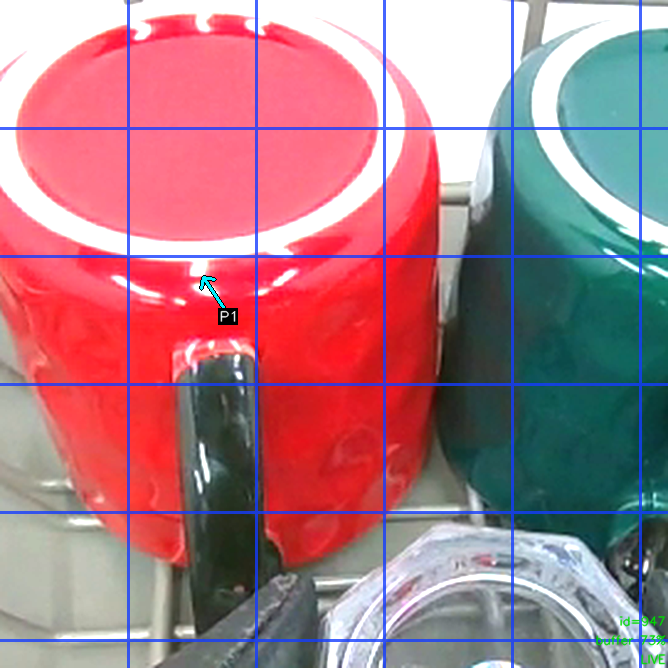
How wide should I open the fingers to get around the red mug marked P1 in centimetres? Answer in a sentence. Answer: My estimate is 8.3 cm.
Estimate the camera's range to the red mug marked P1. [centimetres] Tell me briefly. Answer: Looks like 14.9 cm.
